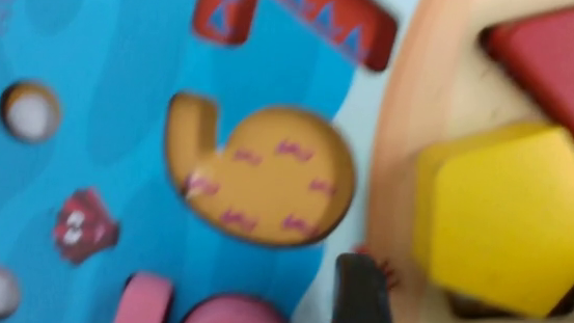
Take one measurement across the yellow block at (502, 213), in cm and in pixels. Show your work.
Real size ≈ 3.5 cm
Endpoints: (502, 129), (502, 306)
Size in the image = 306 - 129 = 177 px
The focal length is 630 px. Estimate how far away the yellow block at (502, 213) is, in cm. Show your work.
Distance = focal length × real size / size in the image = 630 × 3.5 / 177 = 12.5 cm
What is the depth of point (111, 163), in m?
0.133
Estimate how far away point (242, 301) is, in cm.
13.3
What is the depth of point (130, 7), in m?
0.129
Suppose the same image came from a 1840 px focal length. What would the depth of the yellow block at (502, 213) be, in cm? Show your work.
Distance = focal length × real size / size in the image = 1840 × 3.5 / 177 = 36.4 cm
